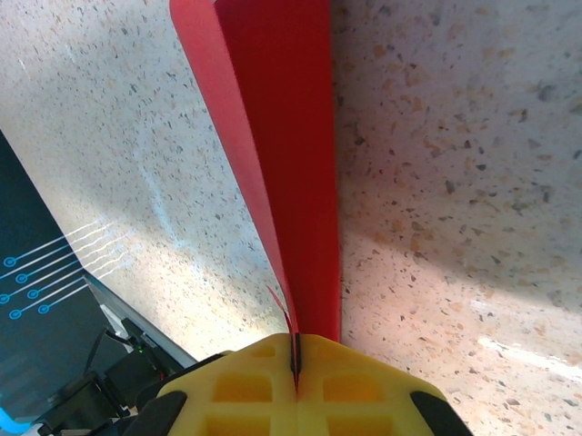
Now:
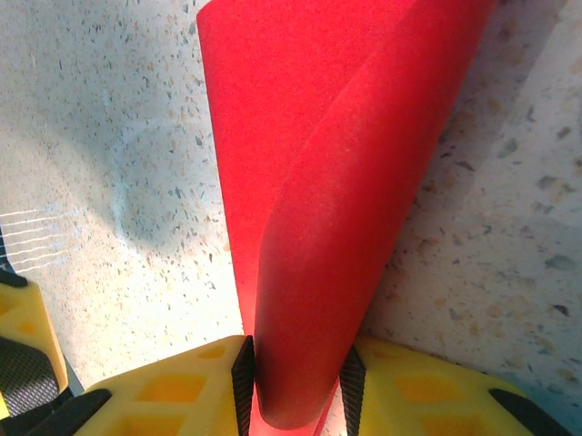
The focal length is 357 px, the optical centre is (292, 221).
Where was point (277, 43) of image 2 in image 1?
out of view
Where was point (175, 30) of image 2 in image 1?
out of view
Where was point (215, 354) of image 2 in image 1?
on the gripper
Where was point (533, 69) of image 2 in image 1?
out of view
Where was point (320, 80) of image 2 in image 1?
out of view
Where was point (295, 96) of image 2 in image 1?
out of view
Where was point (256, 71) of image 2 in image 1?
out of view
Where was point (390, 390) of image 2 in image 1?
on the gripper
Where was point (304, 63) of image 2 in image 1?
out of view
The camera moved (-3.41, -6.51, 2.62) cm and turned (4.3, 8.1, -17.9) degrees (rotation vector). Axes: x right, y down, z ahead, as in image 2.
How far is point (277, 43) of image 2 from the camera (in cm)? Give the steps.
Same point in image 1: out of view, so can't triangulate
Depth ~ 7.9 cm
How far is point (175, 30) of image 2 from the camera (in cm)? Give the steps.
Same point in image 1: out of view, so can't triangulate
Depth ~ 11.9 cm
